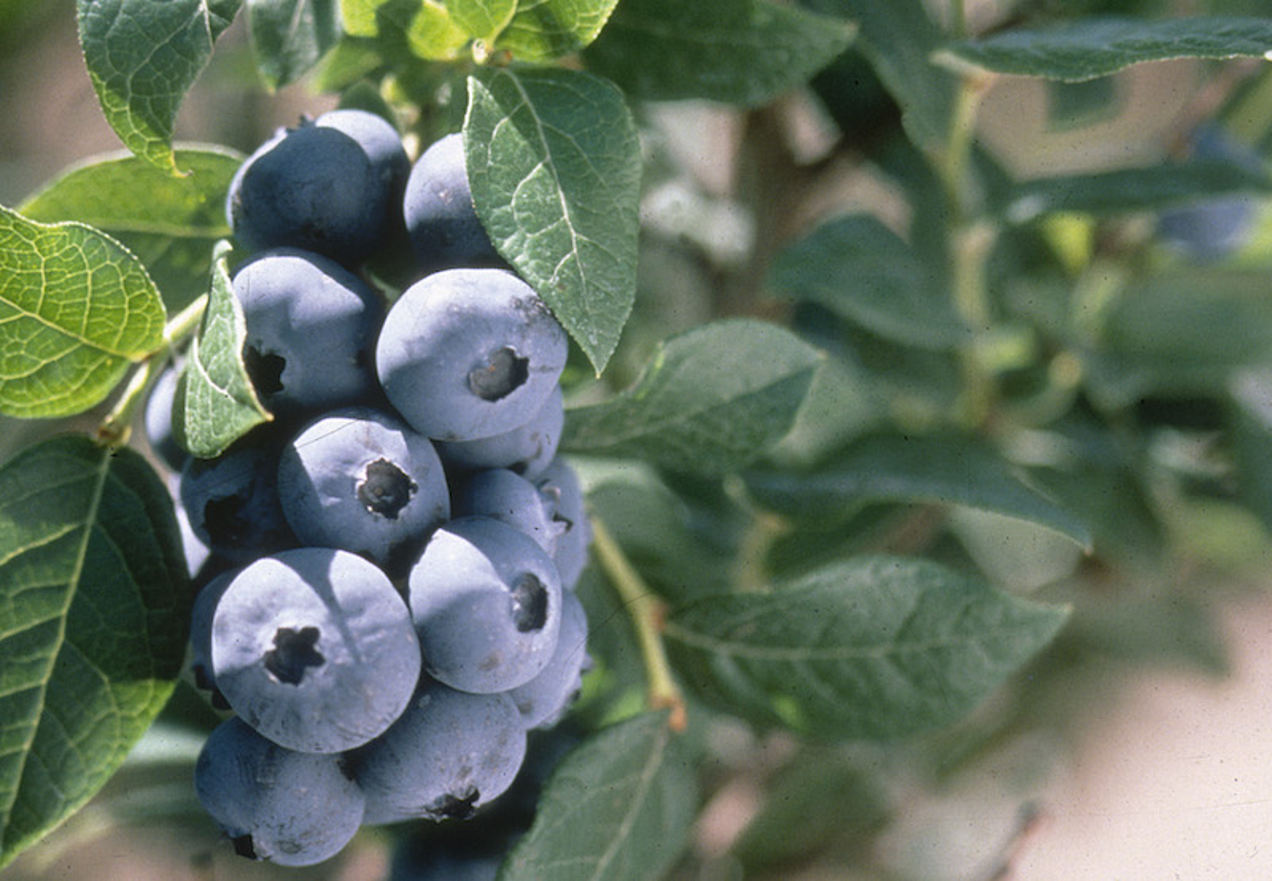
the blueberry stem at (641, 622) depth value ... 17.8 cm
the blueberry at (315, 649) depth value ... 12.6 cm
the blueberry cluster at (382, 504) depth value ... 13.1 cm
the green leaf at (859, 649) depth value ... 17.0 cm
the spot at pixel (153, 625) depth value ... 14.2 cm
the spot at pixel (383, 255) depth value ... 14.5 cm
